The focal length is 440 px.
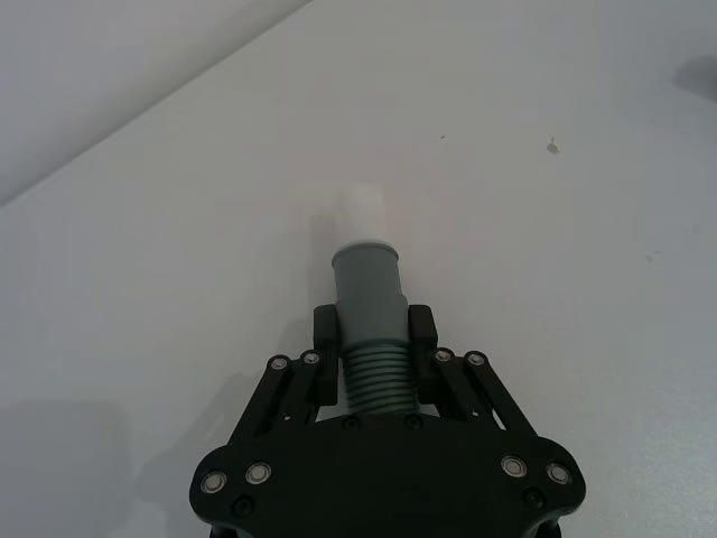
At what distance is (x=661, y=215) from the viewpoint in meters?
0.189

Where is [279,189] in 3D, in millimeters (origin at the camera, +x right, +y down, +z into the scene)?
(-38, -40, 218)

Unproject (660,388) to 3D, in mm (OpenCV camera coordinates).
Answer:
(110, 43, 159)

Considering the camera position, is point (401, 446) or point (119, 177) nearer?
point (401, 446)

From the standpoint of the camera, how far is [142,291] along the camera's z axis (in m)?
0.198

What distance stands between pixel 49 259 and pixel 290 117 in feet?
0.449

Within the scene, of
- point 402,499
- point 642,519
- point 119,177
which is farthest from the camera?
point 119,177

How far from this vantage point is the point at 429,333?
0.153 metres

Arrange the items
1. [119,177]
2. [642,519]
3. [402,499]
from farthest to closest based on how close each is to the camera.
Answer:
[119,177]
[642,519]
[402,499]

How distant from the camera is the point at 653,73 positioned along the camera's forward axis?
0.743 ft

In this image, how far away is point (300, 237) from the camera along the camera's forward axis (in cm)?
20.7

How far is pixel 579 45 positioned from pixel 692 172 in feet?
0.296

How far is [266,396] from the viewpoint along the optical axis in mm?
137

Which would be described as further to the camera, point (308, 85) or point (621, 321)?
point (308, 85)

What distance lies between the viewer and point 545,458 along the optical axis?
0.335 feet

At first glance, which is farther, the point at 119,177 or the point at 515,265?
the point at 119,177

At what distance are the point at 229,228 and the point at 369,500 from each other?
150 millimetres

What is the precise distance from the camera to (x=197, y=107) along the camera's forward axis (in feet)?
0.799

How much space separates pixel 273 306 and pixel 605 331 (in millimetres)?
135

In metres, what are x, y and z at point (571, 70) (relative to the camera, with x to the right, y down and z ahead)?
(0.111, -0.104, 0.226)

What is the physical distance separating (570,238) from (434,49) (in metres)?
0.126

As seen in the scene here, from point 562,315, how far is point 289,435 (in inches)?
4.61

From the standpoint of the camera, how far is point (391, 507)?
91mm
